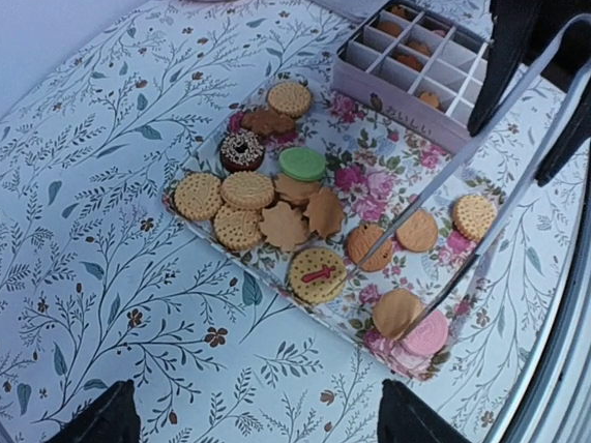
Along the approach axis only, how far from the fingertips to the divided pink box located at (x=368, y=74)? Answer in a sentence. The divided pink box located at (x=368, y=74) lies ahead of the gripper tips, along the gripper axis, by 11.3 inches.
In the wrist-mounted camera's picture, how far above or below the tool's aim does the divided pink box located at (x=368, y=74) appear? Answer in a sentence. On the wrist cam picture, the divided pink box located at (x=368, y=74) is away from where the fingers aim, vertically, by 3.4 inches up.
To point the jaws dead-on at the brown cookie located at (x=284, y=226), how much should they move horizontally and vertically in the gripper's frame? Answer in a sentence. The in-plane displacement from the gripper axis to the brown cookie located at (x=284, y=226) amounts to 0.9 inches to the right and 1.7 inches down.
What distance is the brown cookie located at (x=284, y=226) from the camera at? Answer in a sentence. The brown cookie located at (x=284, y=226) appears at a camera distance of 11.7 inches.
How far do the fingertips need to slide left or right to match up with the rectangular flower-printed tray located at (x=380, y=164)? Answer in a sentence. The arm's lateral step to align the jaws with the rectangular flower-printed tray located at (x=380, y=164) is 4.8 inches to the right.
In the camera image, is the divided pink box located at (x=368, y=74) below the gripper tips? No.
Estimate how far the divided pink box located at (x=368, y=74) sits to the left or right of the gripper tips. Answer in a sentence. The off-center distance of the divided pink box located at (x=368, y=74) from the gripper centerline is 4.3 inches to the right.
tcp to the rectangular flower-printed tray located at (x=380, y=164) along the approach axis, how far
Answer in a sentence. Only counting the approach direction, the rectangular flower-printed tray located at (x=380, y=164) is forward of the fingertip plane by 10.4 inches.
